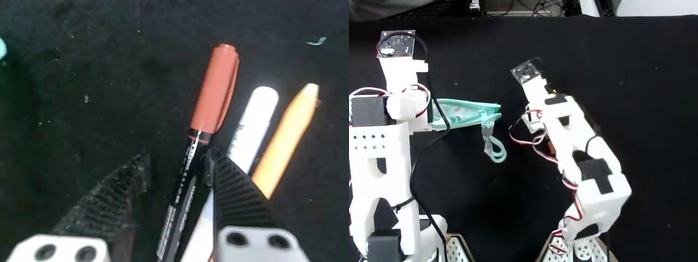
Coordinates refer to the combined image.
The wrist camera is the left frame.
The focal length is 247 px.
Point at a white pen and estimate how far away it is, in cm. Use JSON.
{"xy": [252, 123], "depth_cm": 12.2}
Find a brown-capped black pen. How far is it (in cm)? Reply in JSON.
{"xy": [210, 103], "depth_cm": 11.5}
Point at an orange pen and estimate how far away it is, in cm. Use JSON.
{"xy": [286, 136], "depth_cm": 12.5}
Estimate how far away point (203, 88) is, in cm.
11.8
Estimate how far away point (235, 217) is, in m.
0.09
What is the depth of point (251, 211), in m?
0.09
